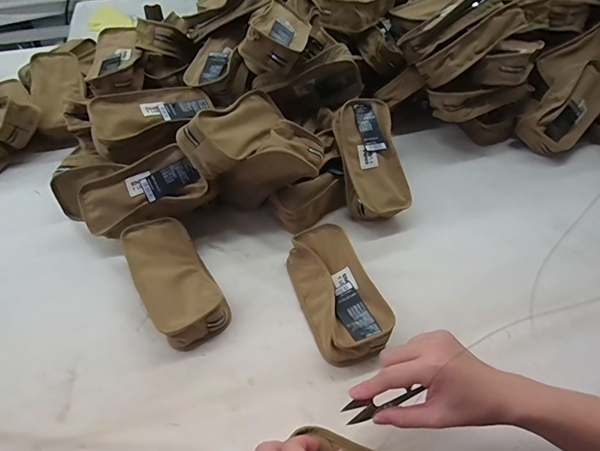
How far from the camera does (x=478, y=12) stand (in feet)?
2.311

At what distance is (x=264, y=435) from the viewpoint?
0.416 meters

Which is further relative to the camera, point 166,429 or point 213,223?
point 213,223

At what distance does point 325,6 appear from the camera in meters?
0.722

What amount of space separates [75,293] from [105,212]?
11.9 cm

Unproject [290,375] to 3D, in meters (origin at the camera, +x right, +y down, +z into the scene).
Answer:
(-0.011, 0.177, 0.455)

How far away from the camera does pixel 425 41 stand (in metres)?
0.695

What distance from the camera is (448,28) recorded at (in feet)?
2.296

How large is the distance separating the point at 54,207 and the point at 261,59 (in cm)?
41.9

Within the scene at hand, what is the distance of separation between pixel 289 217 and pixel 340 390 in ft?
0.841

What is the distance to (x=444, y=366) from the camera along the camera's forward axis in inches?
12.78

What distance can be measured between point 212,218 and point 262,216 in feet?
0.259

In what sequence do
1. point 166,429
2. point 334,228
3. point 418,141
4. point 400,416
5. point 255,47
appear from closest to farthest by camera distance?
point 400,416 < point 166,429 < point 334,228 < point 255,47 < point 418,141

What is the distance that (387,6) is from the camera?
782 millimetres

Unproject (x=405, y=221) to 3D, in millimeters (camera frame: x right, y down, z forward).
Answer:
(167, -7, 615)

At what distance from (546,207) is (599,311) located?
0.623 feet

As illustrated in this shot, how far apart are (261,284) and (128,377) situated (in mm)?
199

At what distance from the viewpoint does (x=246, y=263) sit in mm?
571

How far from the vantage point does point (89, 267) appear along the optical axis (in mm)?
560

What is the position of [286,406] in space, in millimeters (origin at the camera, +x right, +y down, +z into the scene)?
(-15, 202, 434)

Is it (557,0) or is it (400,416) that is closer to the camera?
(400,416)

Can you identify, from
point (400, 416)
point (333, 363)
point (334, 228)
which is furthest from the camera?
point (334, 228)

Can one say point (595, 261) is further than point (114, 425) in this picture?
Yes
